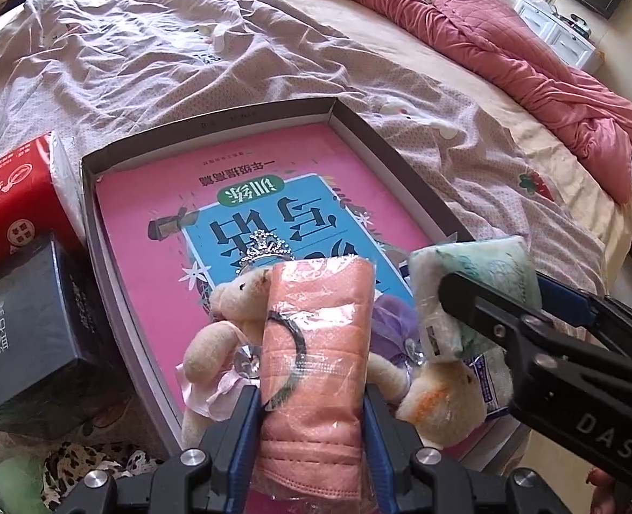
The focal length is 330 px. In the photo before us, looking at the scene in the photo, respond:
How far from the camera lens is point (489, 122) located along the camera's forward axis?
14.12 inches

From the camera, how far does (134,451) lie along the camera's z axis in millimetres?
127

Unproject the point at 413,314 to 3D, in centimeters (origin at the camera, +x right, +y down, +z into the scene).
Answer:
(5.1, 2.9, 16.7)

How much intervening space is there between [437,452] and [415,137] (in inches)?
12.20

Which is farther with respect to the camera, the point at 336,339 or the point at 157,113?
the point at 157,113

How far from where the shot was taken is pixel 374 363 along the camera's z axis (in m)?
0.140

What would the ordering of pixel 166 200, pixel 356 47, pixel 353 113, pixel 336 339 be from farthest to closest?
pixel 356 47 > pixel 353 113 > pixel 166 200 > pixel 336 339

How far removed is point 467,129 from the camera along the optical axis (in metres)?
0.350

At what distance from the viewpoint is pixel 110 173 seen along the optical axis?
0.669 ft

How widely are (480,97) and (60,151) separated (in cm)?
61.5

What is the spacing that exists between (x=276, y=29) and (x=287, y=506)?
56.6 centimetres

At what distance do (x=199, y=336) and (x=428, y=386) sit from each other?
0.106 metres

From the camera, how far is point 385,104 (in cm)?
35.7

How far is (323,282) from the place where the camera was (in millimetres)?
130

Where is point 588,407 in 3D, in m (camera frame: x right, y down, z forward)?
(0.074, 0.036, 0.059)

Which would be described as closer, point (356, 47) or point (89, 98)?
point (89, 98)

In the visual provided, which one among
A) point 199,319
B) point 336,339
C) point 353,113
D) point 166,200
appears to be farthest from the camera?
point 353,113

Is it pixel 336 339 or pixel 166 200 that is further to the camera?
pixel 166 200

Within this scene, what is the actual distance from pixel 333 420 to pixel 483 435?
13.9cm

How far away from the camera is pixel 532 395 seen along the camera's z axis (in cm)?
7.2

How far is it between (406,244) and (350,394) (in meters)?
0.160

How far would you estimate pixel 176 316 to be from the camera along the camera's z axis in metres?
0.171

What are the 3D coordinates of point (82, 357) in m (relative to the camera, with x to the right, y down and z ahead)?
(-0.091, 0.035, 0.101)
